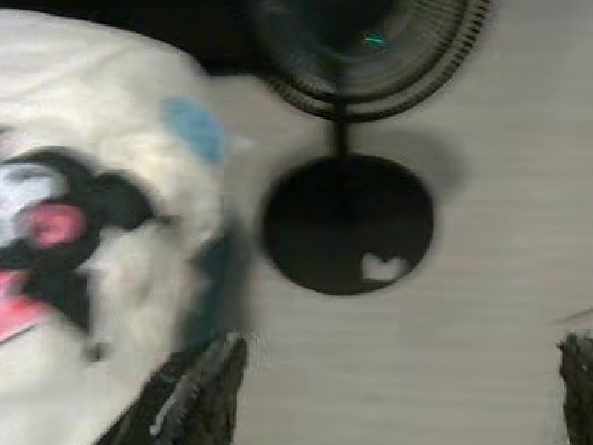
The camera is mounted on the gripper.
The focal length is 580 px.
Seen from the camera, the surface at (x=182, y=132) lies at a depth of sixty-four centimetres.
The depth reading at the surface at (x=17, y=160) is fifty-five centimetres.
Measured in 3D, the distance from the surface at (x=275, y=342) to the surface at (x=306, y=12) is fifty centimetres.
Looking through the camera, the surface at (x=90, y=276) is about forty-nine centimetres away.
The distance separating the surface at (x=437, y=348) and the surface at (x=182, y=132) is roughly fifty-two centimetres.
